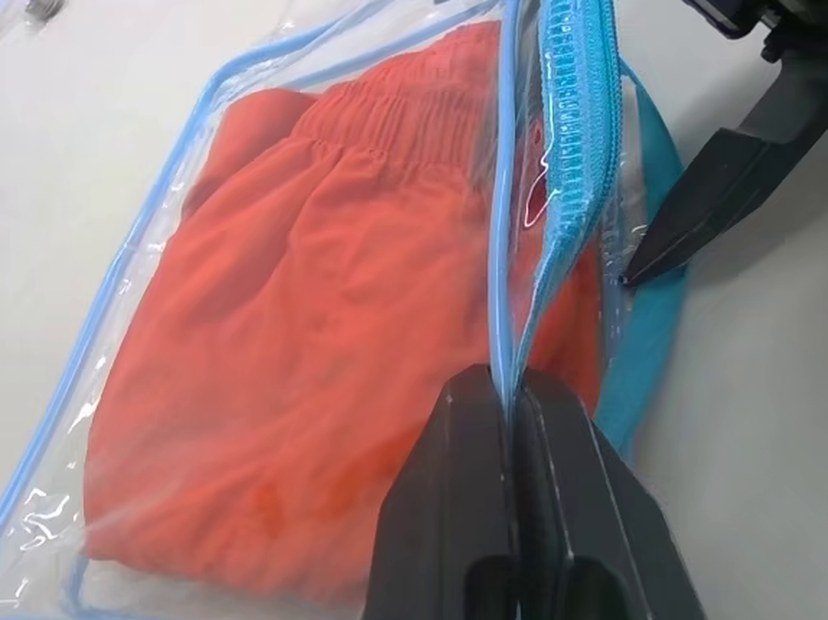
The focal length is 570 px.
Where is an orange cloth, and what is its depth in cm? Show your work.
Pixel: (309, 313)
Opposite edges: (202, 580), (446, 36)
Apparent span = sqrt((446 - 202)**2 + (580 - 36)**2) = 596 px
True span ~ 16.6 cm
Distance from the camera = focal length * true span / apparent span = 570 * 16.6 / 596 = 15.9 cm
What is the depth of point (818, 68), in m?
0.14
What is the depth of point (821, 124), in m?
0.14
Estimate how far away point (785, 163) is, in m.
0.15
